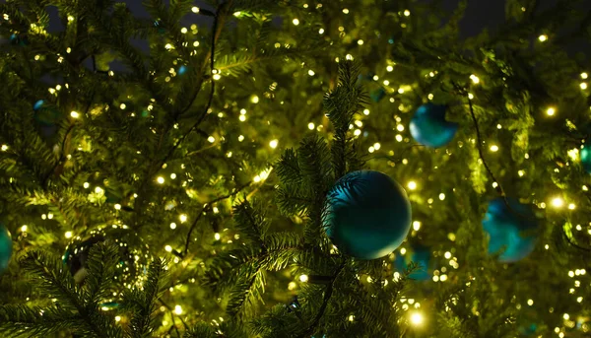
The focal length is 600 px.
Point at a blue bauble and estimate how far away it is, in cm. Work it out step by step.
Pixel: (366, 214)
Edge pixels: (358, 171), (375, 258)
Apparent span = √((375 − 358)² + (258 − 171)²) = 89 px
True span ≈ 9.8 cm
Depth = focal length × true span / apparent span = 600 × 9.8 / 89 = 66.1 cm
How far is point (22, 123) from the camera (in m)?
0.937
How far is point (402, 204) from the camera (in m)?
0.689
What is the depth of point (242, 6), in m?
0.915
